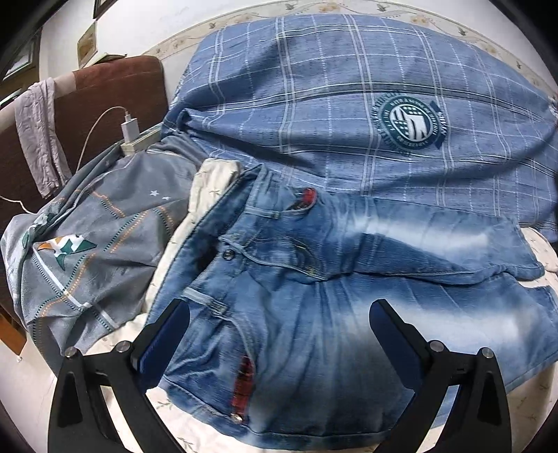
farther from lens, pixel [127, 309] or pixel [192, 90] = pixel [192, 90]
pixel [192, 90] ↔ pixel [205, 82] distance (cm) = 3.3
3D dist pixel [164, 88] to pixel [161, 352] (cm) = 101.3
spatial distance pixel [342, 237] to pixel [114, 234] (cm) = 30.3
